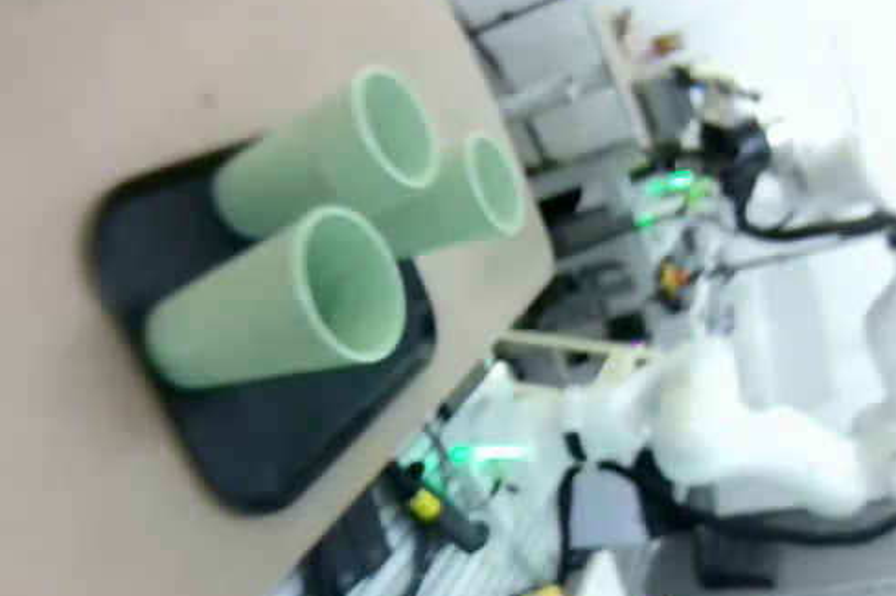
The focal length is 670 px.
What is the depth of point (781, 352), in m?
2.114
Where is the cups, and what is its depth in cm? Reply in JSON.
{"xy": [295, 300], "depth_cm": 33.4}
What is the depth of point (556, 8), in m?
2.295
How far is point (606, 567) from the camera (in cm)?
121.3
